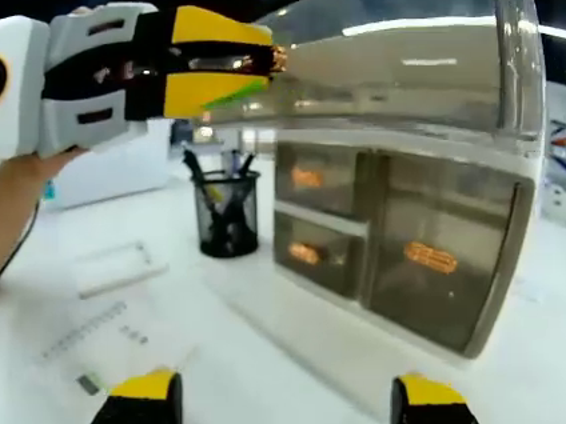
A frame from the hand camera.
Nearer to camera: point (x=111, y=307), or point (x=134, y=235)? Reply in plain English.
Pretty sure it's point (x=111, y=307).
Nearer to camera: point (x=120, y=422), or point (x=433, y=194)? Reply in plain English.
Pretty sure it's point (x=120, y=422).
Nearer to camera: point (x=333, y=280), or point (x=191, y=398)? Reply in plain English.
Pretty sure it's point (x=191, y=398).
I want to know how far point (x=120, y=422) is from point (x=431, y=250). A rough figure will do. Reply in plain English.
I'd say 0.19 meters.
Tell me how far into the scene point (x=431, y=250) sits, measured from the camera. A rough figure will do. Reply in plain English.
0.17 meters, roughly.
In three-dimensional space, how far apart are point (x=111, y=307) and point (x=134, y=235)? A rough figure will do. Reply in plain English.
My estimate is 0.21 meters.
